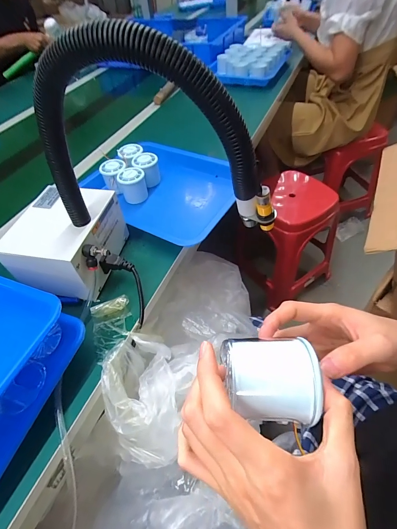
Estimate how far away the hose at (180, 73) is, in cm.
31.0
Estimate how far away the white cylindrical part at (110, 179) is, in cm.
62.7
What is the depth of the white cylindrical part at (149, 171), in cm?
63.2
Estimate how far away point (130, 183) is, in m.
0.580
